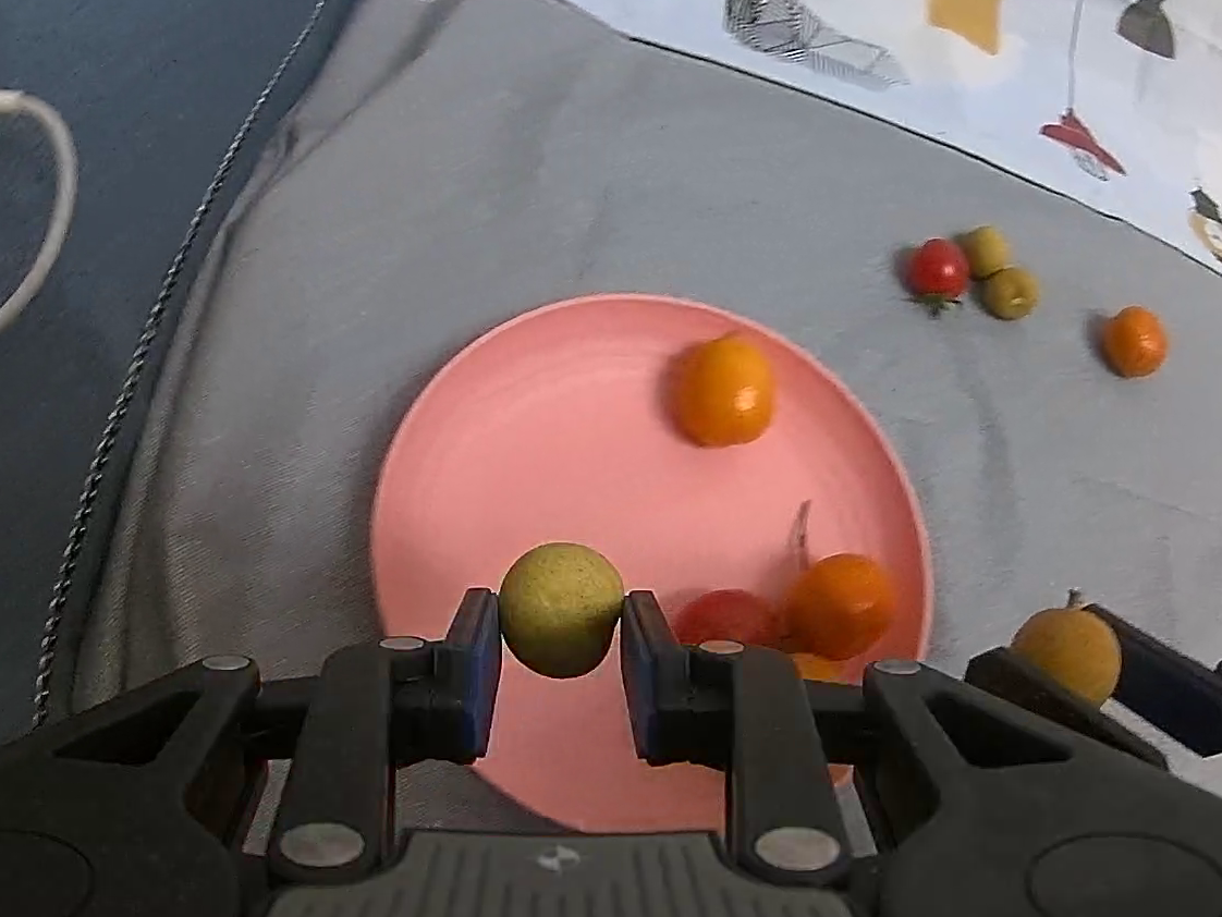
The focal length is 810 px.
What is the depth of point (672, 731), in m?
0.10
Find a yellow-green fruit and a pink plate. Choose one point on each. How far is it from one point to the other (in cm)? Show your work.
Yellow-green fruit: pixel (560, 610), depth ≈ 13.5 cm
Pink plate: pixel (477, 449), depth ≈ 28.0 cm
Gap in the image plane ≈ 3.6 cm
Depth gap = 28.0 - 13.5 = 14.5 cm
Straight-line distance = sqrt(gap in the image plane^2 + depth gap^2) = sqrt(3.6^2 + 14.5^2) = 14.9 cm
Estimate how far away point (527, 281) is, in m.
0.33
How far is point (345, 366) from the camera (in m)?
0.29
